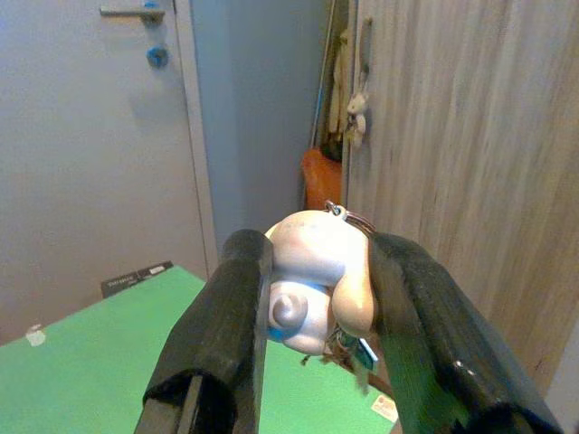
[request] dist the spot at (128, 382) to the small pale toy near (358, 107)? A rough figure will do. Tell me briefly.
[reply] Roughly 67 centimetres in a straight line.
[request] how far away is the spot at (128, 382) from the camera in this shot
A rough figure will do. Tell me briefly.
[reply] Looks like 46 centimetres.
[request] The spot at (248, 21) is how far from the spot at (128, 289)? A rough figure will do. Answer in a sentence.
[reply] I get 74 centimetres.
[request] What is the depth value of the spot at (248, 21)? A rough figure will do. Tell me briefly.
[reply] 97 centimetres or so.
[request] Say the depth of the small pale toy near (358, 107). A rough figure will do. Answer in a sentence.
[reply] It's 82 centimetres away.
